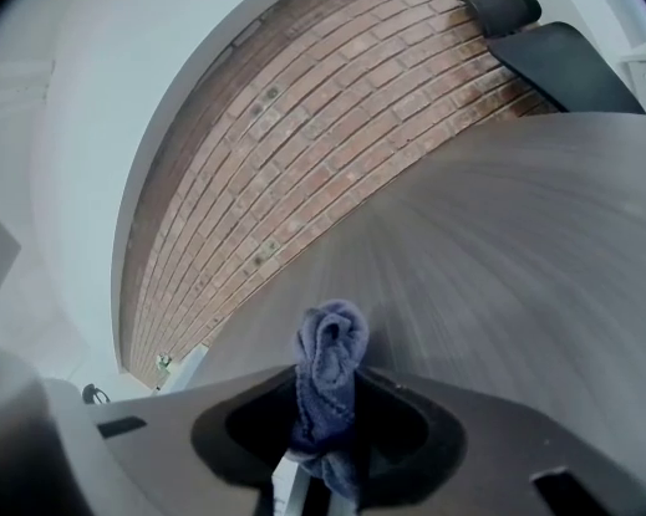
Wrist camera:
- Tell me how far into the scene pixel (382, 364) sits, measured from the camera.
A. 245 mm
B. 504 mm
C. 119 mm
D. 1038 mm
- C
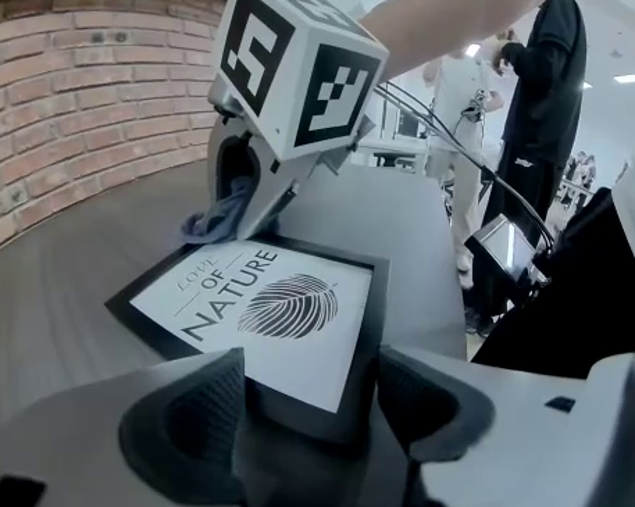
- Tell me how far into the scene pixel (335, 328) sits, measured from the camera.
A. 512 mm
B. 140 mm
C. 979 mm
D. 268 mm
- B
